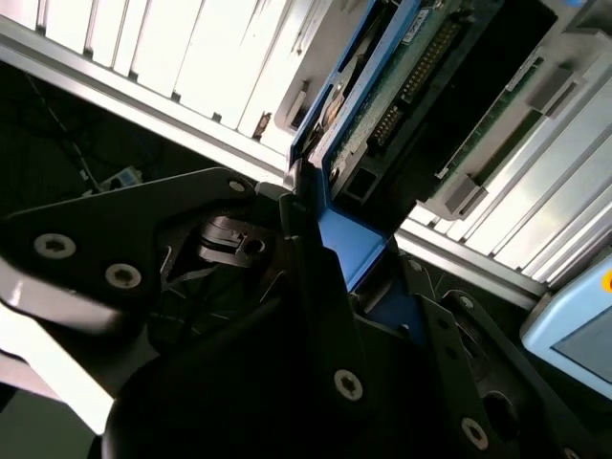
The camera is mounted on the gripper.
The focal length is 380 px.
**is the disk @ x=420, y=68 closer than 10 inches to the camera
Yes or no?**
Yes.

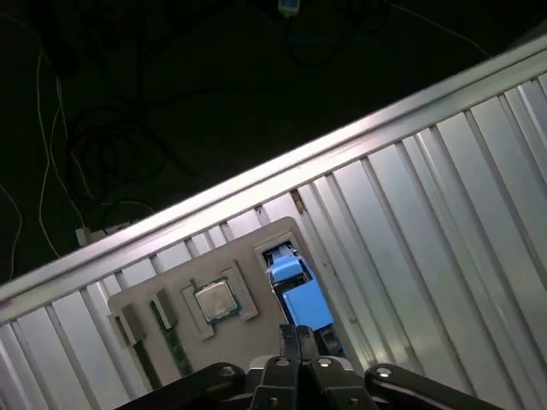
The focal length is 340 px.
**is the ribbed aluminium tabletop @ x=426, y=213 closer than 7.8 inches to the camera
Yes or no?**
No.

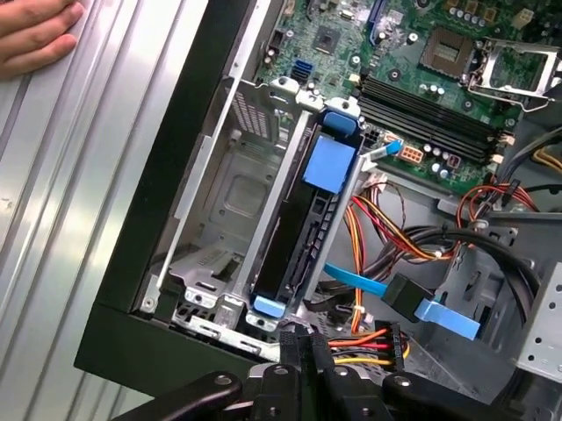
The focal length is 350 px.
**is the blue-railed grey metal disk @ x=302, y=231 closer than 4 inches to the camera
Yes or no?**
No.

